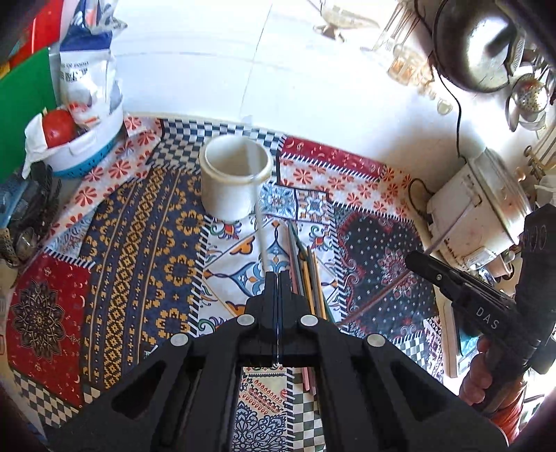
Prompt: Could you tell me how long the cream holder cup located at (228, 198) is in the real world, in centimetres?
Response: 11.7 centimetres.

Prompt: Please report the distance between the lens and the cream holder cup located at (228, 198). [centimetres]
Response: 25.4 centimetres.

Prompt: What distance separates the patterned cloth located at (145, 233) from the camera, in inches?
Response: 9.9 inches.

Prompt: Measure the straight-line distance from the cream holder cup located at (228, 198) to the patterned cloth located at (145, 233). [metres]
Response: 0.129 metres.

